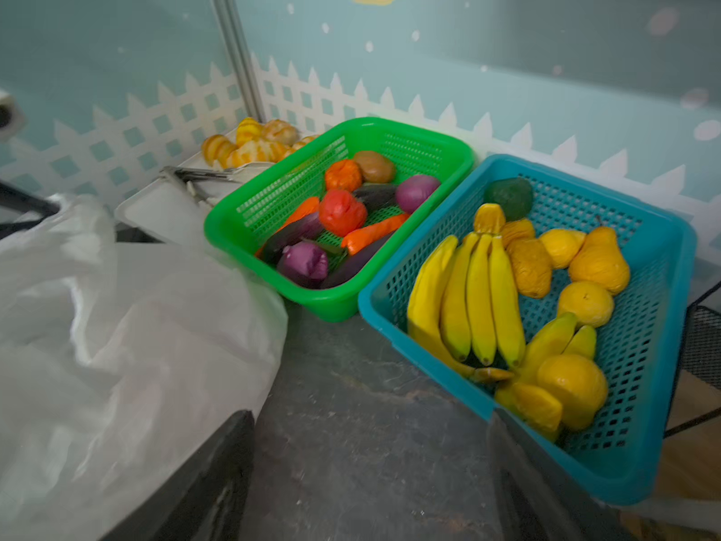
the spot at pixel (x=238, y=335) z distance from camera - 30.3 cm
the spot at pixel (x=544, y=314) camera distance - 40.2 cm
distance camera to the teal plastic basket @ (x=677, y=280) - 30.6 cm
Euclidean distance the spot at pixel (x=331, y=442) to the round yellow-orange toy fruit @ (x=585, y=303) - 33.2 cm
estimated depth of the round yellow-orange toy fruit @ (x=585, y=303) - 35.7 cm
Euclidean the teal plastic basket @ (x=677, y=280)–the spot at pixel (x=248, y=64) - 84.2 cm
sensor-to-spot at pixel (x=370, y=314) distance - 30.4 cm
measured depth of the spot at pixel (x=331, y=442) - 33.4 cm
